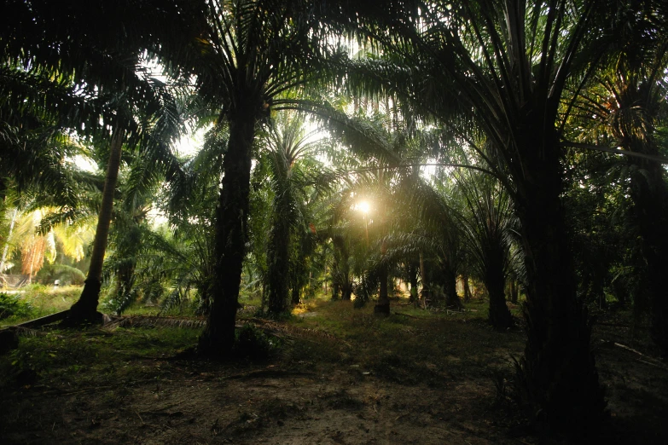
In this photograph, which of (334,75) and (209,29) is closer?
(209,29)

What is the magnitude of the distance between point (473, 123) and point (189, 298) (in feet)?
42.4

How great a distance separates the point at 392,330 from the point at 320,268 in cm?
1094

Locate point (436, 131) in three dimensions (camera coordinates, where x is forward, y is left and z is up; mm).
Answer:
(8172, -2634, 2338)

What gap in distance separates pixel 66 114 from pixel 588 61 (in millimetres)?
9538

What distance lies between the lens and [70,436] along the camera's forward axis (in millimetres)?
2607

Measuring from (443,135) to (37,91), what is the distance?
330 inches

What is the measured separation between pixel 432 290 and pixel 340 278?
21.1 ft

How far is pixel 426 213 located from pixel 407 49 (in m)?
3.69

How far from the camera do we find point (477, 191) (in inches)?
381

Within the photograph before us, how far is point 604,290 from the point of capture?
12492mm

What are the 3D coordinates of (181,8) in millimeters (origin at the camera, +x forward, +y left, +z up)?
(4688, 2254, 3167)

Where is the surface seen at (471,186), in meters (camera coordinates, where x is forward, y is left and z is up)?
(9.77, -4.23, 1.12)

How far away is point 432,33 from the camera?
4855 millimetres

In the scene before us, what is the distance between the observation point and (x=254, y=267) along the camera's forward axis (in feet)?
42.4

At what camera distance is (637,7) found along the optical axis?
13.5ft

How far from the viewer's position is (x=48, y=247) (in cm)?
2245

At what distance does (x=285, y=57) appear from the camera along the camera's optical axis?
5723mm

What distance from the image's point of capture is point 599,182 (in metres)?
8.48

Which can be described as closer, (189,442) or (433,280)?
(189,442)

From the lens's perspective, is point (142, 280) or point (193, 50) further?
point (142, 280)

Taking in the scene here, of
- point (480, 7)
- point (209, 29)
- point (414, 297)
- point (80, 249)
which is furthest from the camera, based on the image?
point (80, 249)

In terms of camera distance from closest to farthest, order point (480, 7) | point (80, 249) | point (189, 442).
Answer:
point (189, 442) < point (480, 7) < point (80, 249)
